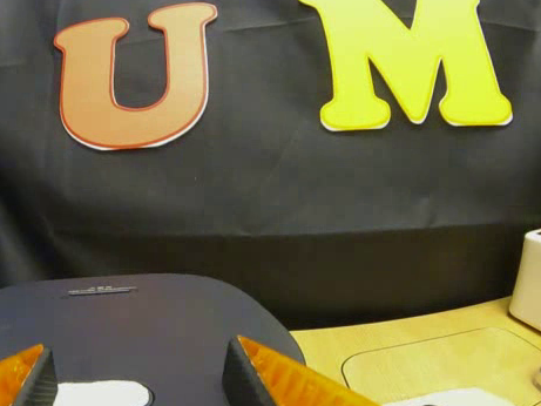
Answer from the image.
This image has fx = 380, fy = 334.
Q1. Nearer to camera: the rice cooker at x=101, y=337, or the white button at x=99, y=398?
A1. The white button.

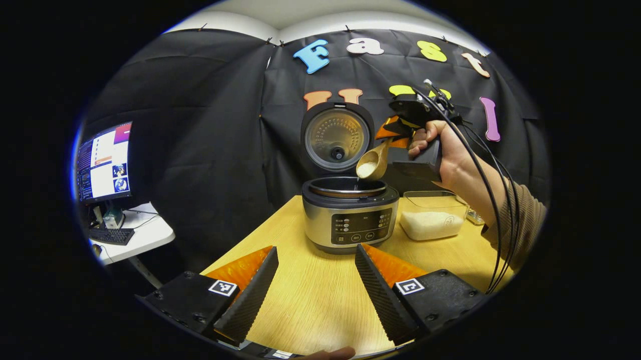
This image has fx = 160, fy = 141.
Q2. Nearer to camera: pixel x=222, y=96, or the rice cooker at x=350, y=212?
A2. The rice cooker at x=350, y=212.

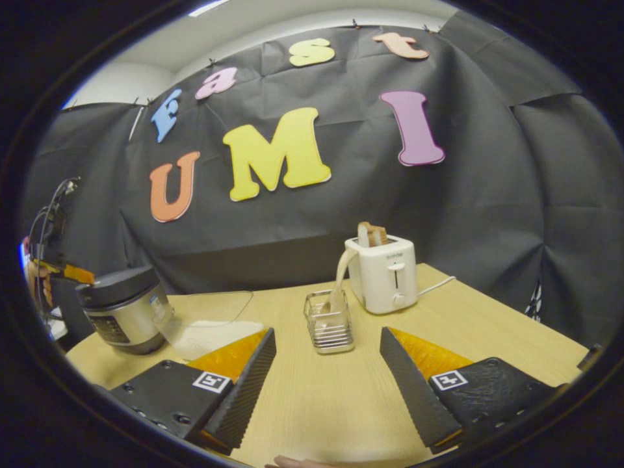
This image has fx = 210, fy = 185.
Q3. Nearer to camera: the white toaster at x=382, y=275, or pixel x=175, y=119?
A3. The white toaster at x=382, y=275.

